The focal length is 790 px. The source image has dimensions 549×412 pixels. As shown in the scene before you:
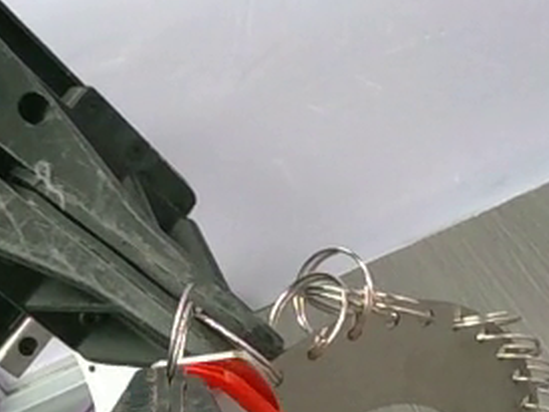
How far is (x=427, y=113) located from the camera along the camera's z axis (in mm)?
832

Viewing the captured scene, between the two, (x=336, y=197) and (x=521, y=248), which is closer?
(x=521, y=248)

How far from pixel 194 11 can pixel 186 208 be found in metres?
0.535

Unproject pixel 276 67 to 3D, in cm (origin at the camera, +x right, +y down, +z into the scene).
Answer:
(0.0, -13.1, 77.9)

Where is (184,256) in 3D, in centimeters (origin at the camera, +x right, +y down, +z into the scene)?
(-2.1, 1.1, 17.8)

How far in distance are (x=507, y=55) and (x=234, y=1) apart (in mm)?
276

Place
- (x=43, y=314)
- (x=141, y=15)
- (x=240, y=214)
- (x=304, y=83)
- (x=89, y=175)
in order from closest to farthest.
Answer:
(x=89, y=175) < (x=43, y=314) < (x=141, y=15) < (x=304, y=83) < (x=240, y=214)

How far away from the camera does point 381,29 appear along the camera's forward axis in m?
0.783

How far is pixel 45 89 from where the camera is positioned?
188mm

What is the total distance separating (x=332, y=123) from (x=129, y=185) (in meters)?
0.622

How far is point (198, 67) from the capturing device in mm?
763

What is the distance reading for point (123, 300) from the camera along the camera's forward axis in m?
0.173

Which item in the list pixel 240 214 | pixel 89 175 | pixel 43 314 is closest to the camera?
pixel 89 175

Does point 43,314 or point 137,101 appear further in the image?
point 137,101

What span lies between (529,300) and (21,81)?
23.54 inches

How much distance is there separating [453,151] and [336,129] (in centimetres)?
12.9

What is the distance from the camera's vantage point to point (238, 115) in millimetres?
794

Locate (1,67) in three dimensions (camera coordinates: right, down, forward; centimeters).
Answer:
(-6.5, -3.3, 18.5)

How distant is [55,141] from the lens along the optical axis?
18.4cm

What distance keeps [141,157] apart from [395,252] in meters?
0.624

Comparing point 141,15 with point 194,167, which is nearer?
point 141,15

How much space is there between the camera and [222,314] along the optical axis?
0.560ft

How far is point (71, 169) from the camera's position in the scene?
0.599 ft
